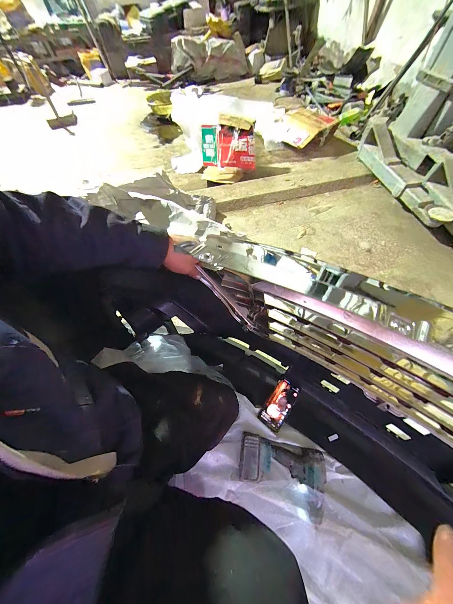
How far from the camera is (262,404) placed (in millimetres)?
706

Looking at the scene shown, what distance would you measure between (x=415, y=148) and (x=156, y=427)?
176.9 cm

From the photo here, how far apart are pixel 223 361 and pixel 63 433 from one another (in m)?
0.60

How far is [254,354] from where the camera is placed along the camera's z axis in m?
0.76

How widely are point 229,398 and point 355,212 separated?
1.21 m

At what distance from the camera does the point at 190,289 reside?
0.65 m

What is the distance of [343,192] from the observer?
51.64 inches

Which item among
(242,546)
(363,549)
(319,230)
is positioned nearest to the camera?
(242,546)

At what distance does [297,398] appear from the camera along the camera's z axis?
711 millimetres

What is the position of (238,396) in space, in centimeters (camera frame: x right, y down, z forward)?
(4.1, 31.4, 71.4)

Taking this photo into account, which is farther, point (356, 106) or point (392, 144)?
point (356, 106)

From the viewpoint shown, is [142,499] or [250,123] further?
[250,123]

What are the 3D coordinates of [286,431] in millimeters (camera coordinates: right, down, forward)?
(184, 403, 668)

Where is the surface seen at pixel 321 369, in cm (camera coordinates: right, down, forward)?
(29.9, 21.5, 67.9)

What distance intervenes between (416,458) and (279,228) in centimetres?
104.7

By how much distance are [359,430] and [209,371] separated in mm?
492

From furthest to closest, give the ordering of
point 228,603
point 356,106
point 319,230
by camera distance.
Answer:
point 356,106 → point 319,230 → point 228,603

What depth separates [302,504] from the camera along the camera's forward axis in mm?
567

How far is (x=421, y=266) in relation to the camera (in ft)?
3.25

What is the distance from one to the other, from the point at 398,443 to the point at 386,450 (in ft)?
0.12

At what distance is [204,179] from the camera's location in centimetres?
143.3

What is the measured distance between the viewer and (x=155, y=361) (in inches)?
26.38
